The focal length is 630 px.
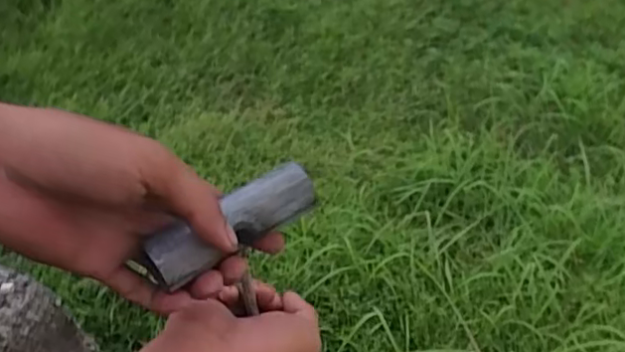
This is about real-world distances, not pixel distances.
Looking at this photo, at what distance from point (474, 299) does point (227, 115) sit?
1324mm

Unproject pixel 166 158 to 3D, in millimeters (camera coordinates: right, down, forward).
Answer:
(-68, -8, 291)

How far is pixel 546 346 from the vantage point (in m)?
2.585

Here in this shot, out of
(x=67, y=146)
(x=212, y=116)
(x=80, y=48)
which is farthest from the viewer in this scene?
(x=212, y=116)

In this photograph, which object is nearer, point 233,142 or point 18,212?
point 18,212

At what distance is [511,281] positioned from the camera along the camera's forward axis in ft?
8.793

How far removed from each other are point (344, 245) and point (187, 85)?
0.898 m

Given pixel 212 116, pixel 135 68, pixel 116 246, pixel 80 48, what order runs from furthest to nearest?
pixel 212 116
pixel 135 68
pixel 80 48
pixel 116 246

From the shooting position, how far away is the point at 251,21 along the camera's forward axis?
2609 millimetres

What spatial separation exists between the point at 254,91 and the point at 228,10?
0.547 meters

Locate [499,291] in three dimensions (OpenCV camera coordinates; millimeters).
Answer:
(796, 493, 2669)

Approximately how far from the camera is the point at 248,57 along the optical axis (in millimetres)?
2714

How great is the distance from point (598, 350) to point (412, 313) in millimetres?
756

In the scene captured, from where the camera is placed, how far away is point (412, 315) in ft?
8.313

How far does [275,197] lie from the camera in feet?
1.171

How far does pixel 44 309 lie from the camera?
0.721 meters

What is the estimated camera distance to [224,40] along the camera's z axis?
96.62 inches

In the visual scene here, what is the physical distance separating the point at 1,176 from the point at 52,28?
2.012 meters

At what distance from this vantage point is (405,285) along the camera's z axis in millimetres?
2664

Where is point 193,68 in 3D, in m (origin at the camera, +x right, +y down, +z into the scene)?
(-0.452, -0.409, 2.372)

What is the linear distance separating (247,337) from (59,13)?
6.498 ft

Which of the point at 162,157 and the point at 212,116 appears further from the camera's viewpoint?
the point at 212,116

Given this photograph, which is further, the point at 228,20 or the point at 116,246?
the point at 228,20
